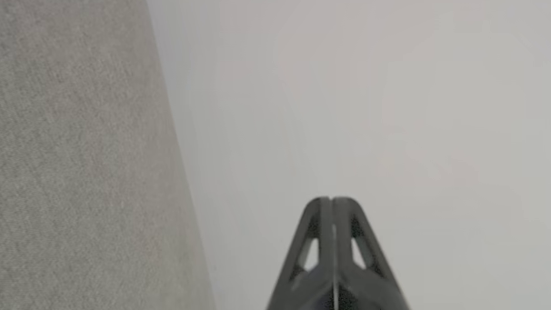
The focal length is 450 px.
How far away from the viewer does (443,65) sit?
51.8 cm

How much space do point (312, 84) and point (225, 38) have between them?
116mm

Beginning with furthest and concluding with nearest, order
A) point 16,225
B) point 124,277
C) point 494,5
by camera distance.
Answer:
point 494,5 → point 124,277 → point 16,225

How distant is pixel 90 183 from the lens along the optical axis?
0.284 meters

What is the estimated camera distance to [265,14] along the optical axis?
0.525 meters

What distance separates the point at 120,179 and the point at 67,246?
2.73 inches

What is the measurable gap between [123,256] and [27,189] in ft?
0.345

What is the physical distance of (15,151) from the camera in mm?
225

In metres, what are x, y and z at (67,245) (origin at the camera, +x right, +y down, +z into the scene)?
(-0.111, 0.049, 0.262)

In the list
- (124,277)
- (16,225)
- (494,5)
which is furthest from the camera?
(494,5)

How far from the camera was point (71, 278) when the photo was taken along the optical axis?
0.263 metres

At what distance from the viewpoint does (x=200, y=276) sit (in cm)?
50.9

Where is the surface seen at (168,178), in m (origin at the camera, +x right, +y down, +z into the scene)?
(-0.093, 0.020, 0.414)

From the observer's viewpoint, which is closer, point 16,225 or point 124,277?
point 16,225

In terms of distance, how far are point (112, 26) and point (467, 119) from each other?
42.1 centimetres

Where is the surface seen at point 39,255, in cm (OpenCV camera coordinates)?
(-11.5, 4.9, 23.8)

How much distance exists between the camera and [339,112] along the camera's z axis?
57.1cm

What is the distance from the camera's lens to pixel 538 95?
50.8cm

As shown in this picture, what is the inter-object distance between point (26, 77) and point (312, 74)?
36.4 centimetres

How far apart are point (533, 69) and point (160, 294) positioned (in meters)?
0.459

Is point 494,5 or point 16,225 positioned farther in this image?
point 494,5

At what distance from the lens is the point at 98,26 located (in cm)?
30.1
